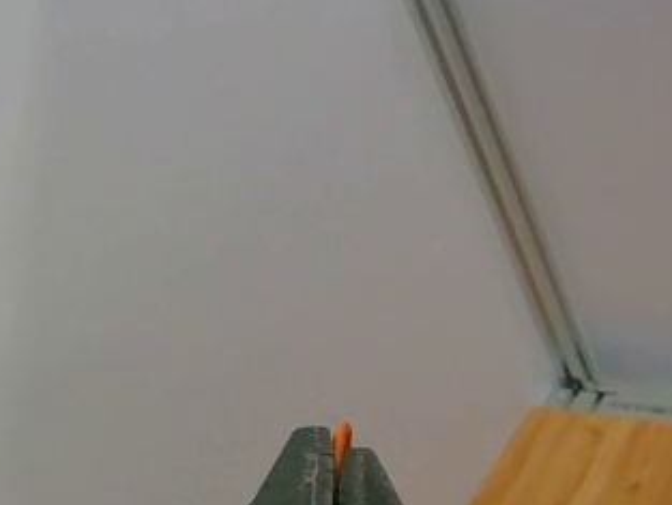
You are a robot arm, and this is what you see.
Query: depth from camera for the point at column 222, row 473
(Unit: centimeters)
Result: 68.1 cm.
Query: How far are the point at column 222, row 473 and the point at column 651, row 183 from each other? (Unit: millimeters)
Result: 453 mm.
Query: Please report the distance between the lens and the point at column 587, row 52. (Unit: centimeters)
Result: 78.7 cm.
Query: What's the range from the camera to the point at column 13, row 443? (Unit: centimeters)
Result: 56.8 cm.
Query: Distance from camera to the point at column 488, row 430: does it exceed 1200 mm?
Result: Nope.
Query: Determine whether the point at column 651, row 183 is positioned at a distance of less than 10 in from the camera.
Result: Nope.
